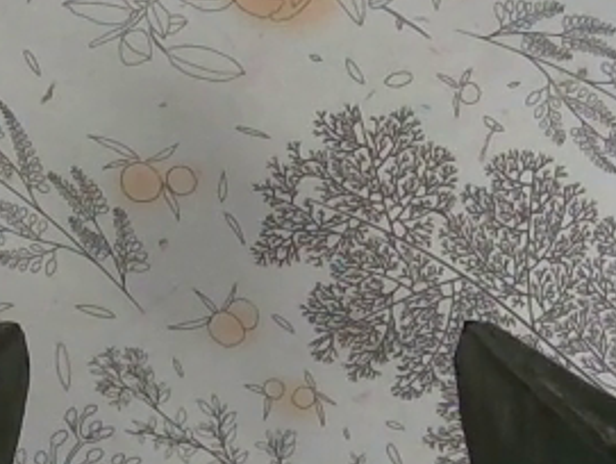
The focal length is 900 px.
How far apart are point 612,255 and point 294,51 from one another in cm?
10.8

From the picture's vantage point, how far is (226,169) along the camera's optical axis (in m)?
0.243

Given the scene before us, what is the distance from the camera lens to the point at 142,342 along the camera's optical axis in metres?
0.250

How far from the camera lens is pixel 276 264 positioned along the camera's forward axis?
0.820 feet

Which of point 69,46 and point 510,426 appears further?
point 69,46

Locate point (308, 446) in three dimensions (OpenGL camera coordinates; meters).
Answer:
(0.000, -0.063, -0.261)

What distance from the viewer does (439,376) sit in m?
0.261

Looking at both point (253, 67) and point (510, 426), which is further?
point (253, 67)

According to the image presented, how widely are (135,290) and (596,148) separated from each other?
5.28 inches

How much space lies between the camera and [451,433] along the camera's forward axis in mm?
265

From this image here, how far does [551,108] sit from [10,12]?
148 mm

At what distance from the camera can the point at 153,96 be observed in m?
0.237

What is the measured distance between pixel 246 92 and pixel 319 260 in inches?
2.00

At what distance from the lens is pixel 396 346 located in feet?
0.847

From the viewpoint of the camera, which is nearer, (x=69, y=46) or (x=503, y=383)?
(x=503, y=383)

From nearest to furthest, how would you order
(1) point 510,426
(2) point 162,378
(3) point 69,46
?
(1) point 510,426
(3) point 69,46
(2) point 162,378

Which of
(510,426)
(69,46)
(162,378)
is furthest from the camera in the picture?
(162,378)

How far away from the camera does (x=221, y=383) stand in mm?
255

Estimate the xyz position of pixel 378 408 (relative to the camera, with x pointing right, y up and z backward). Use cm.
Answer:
(2.0, -5.1, -26.1)

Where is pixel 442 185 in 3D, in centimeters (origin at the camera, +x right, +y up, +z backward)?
(3.7, 1.3, -25.1)

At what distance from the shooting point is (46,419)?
251mm

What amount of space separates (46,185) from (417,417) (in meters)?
0.125

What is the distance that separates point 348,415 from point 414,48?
10.5 centimetres
